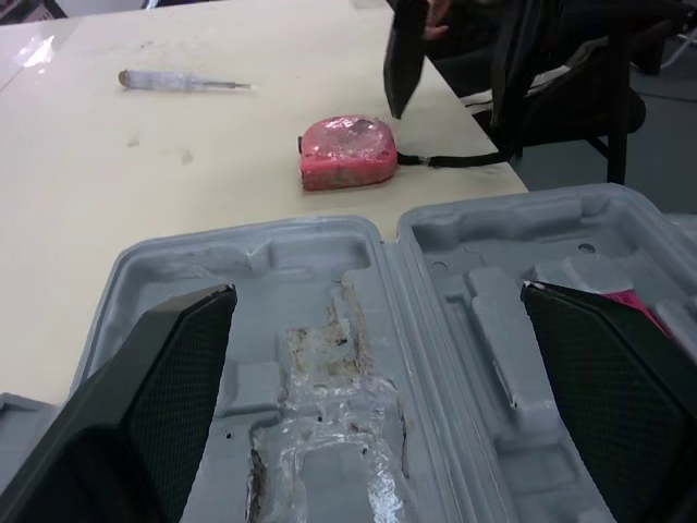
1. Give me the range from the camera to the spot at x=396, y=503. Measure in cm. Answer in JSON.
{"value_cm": 13.9}
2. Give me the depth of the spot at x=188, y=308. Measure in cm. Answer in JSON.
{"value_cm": 7.8}
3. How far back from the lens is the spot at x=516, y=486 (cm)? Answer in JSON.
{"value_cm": 14.2}
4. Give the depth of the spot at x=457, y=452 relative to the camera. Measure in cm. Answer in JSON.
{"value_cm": 13.0}
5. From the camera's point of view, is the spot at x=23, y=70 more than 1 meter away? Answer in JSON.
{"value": false}
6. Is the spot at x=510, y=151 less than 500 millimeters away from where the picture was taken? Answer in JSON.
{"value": true}
